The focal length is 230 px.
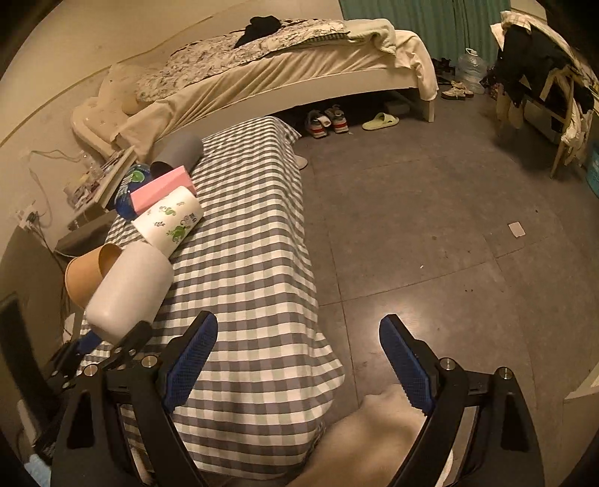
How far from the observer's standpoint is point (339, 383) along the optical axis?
0.617ft

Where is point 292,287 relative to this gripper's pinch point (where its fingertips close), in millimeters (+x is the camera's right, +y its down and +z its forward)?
(-7, -4, 80)

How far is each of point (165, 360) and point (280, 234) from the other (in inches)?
7.23

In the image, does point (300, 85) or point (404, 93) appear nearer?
point (300, 85)

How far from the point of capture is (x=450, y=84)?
1.345 meters

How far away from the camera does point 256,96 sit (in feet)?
3.171

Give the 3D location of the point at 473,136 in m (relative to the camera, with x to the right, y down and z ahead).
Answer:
(1.078, -0.712, 0.985)

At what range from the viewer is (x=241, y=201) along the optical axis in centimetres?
28.7

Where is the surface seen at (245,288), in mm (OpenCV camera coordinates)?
(-52, 35, 215)

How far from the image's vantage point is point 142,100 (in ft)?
3.385

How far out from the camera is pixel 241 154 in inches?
14.17

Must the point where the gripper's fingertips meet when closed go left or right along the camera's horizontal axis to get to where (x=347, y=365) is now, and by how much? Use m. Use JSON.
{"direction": "right", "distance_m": 0.139}

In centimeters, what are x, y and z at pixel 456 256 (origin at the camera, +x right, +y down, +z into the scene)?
(55.1, 1.7, 67.1)

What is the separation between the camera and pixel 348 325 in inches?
25.99

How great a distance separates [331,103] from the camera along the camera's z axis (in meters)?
1.214

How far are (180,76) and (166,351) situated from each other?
1.582m

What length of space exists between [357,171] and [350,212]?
255 mm

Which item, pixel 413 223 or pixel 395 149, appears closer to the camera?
pixel 413 223

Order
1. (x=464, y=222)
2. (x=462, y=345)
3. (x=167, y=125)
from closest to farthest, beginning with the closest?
1. (x=462, y=345)
2. (x=464, y=222)
3. (x=167, y=125)

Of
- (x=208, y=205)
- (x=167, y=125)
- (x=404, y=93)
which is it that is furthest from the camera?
(x=404, y=93)

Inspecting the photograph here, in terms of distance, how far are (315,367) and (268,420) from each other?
6.1 cm

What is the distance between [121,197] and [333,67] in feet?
3.706

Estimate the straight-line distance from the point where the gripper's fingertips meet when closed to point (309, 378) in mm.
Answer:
76

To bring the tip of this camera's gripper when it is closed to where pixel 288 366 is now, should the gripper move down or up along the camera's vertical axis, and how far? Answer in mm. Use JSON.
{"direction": "down", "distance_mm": 53}

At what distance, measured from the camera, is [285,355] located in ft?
0.560

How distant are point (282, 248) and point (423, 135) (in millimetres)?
1294
